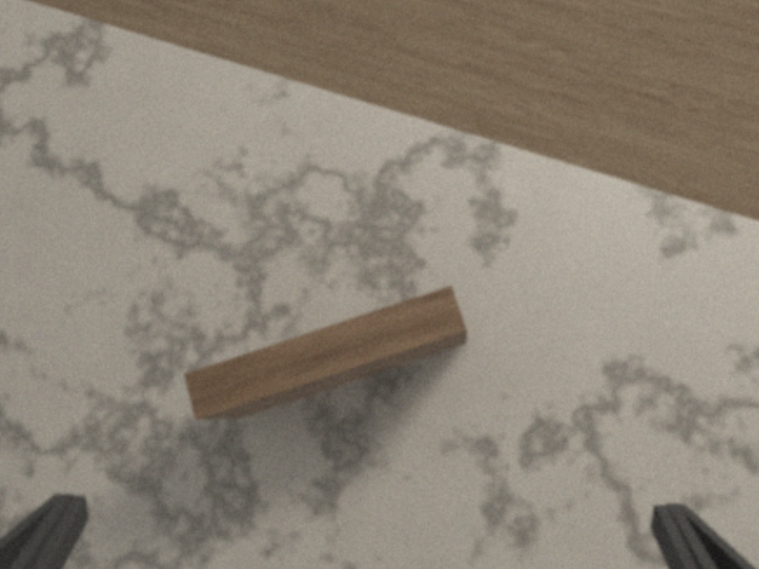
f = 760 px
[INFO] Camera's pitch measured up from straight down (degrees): 11 deg
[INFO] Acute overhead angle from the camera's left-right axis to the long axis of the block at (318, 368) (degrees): 17 deg
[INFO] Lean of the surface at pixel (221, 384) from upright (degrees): 90 deg
